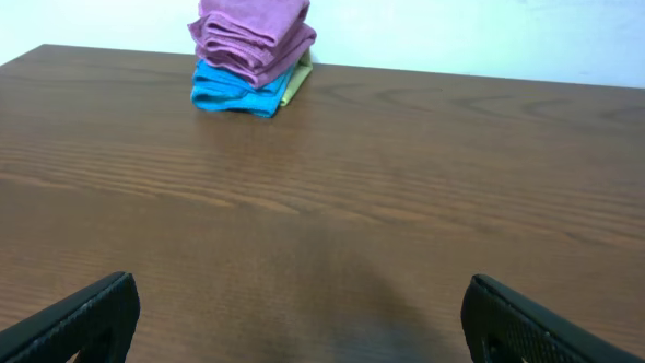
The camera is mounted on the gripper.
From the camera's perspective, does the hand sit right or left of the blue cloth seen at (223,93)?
Right.
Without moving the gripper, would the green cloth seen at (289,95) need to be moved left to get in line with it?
Nope.
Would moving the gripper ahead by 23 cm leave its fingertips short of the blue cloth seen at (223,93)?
Yep.
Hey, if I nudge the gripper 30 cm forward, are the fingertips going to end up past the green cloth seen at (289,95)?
Nope.
